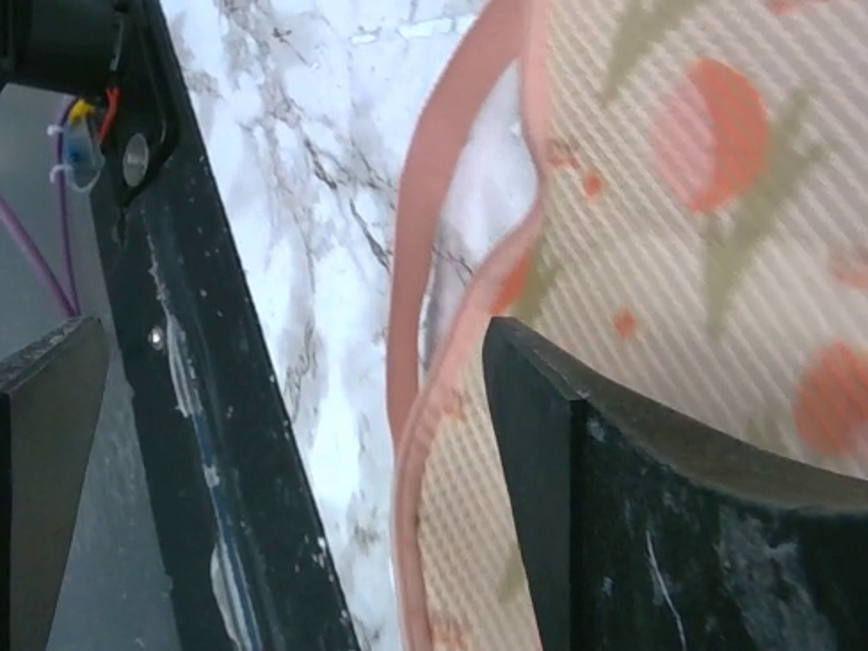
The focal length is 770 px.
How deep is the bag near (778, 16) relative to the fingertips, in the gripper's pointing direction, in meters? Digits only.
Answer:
0.038
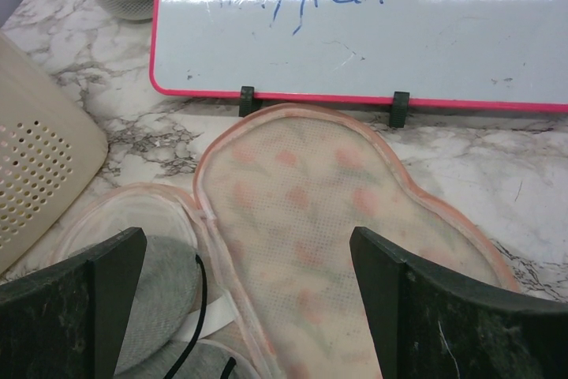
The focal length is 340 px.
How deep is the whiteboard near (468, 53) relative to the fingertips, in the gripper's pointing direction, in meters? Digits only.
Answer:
0.190
